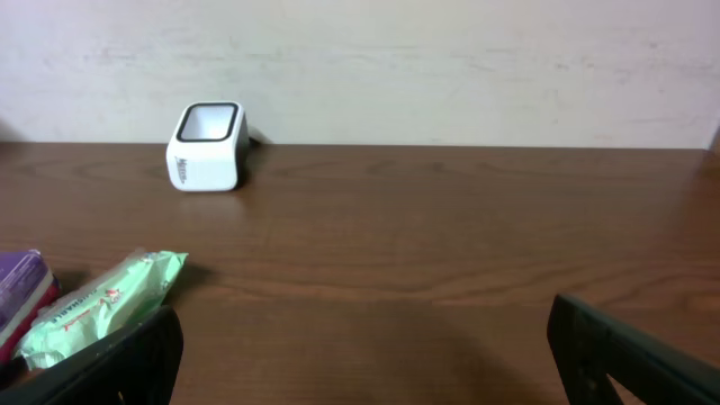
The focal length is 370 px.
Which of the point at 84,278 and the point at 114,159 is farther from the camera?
the point at 114,159

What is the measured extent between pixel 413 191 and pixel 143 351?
1.391 ft

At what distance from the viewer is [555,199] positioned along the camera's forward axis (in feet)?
1.51

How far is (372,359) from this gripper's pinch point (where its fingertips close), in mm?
193

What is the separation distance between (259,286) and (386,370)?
139 millimetres

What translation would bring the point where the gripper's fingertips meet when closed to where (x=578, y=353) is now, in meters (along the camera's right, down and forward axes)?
(0.052, 0.001, -0.010)

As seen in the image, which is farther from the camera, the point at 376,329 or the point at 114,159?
the point at 114,159

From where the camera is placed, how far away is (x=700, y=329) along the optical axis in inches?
11.42

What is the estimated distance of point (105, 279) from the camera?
0.996 feet

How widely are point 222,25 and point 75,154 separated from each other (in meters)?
0.32

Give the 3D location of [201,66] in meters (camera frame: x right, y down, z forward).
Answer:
(-0.238, -0.206, 0.558)

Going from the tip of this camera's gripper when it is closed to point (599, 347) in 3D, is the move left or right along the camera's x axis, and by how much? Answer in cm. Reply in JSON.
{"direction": "right", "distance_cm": 5.2}

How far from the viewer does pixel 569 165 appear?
0.55 m

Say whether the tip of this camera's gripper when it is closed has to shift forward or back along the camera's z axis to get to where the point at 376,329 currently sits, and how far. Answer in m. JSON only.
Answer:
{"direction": "forward", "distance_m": 0.197}

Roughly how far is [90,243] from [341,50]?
0.41 meters

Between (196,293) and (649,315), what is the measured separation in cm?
39.0

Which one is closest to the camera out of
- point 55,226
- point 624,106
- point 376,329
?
point 376,329

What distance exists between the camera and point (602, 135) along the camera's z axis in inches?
23.40

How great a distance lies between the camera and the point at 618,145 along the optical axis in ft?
1.98

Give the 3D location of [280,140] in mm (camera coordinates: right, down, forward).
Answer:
(-128, -103, 616)

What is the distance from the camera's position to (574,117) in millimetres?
581

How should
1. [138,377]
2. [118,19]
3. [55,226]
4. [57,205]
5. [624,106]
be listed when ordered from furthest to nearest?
[624,106], [118,19], [57,205], [55,226], [138,377]

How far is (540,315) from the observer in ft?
0.99

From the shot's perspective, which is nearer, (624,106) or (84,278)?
(84,278)

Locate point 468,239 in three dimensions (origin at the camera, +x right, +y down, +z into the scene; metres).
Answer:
(0.120, 0.041, 0.392)

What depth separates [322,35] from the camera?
20.86 inches

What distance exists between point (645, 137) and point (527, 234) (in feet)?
1.23
